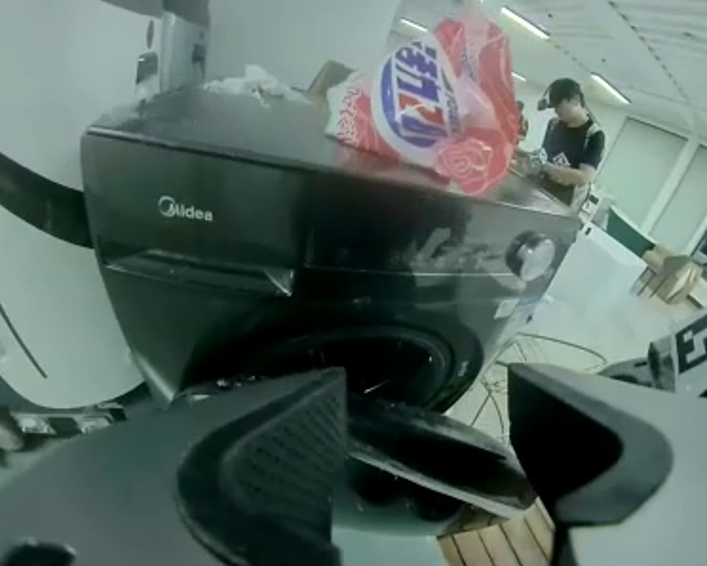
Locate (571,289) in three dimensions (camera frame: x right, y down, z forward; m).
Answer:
(2.055, 0.140, 2.266)

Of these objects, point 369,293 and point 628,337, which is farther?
point 628,337

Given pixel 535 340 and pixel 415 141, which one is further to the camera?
pixel 535 340

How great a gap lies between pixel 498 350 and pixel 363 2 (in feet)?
5.505

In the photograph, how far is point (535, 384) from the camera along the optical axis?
0.229 ft

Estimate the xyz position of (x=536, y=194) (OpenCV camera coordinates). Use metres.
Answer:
(0.268, -0.126, 0.352)

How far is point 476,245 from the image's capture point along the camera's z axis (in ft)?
0.958

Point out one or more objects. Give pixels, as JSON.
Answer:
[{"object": "door", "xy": [441, 456]}]

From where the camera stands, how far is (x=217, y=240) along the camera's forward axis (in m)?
0.240

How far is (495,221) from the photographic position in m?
0.276

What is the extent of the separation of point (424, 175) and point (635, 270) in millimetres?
3148

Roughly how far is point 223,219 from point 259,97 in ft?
0.905

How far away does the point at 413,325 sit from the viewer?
356 millimetres

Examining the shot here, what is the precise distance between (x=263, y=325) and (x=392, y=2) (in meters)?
1.727

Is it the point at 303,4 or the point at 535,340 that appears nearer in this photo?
the point at 303,4

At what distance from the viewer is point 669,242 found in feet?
9.607

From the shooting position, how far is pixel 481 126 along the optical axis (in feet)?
0.742

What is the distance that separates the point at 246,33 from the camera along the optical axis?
106.2 centimetres
